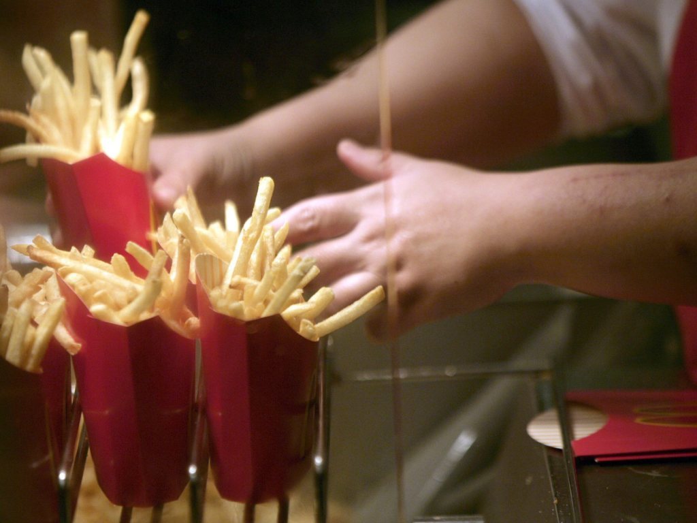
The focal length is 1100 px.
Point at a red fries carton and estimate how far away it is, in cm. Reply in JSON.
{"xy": [135, 404], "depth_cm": 56.4}
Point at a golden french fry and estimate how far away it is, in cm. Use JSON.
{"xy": [251, 229], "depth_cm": 55.6}
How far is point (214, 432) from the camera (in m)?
0.579
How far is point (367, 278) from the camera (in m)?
0.603
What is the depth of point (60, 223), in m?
0.631
